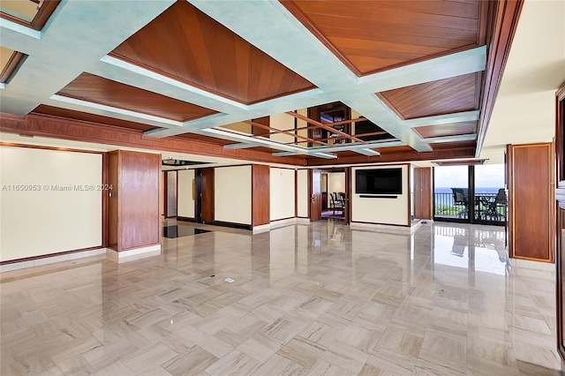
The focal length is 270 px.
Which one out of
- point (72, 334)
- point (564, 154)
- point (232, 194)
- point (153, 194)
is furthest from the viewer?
point (232, 194)

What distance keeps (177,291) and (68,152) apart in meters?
3.91

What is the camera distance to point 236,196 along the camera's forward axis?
9445 millimetres

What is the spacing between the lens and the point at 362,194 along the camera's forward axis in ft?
32.4

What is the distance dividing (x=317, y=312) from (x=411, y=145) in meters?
4.76

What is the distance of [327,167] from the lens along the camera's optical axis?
10.1m

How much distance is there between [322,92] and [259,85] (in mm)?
678

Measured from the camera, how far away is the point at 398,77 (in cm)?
250

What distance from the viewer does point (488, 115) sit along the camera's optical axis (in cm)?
312

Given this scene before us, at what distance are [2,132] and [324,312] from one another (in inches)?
202

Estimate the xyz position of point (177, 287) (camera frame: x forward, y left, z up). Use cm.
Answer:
(401, 156, -147)

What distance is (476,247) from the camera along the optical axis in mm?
6523

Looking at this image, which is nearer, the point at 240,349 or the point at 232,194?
the point at 240,349

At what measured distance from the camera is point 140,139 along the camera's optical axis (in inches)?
208

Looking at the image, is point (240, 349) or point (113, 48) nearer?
point (113, 48)

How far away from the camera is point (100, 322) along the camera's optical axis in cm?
299

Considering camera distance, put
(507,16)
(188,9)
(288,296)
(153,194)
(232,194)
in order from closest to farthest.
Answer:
(507,16) → (188,9) → (288,296) → (153,194) → (232,194)

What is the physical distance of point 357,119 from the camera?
4.20 m

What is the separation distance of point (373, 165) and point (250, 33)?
8333 mm

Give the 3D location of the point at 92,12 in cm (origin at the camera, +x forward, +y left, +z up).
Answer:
(158, 111, 102)

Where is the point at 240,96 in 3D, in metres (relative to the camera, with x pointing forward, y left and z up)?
(3.28, 0.51, 1.11)

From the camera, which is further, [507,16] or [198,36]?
[198,36]

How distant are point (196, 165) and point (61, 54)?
802cm
